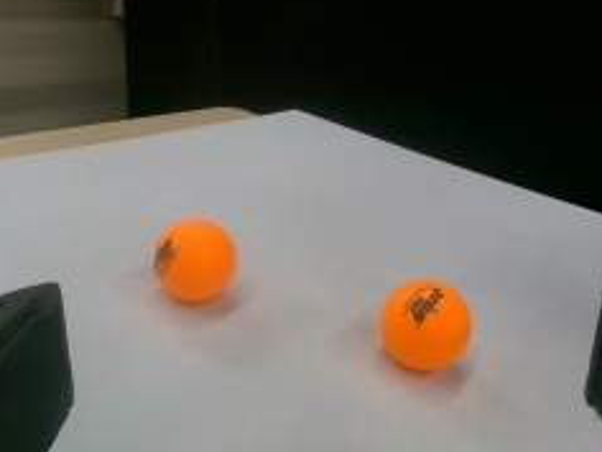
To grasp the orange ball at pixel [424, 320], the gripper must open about 4 cm.
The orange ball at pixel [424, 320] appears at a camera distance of 23 cm.
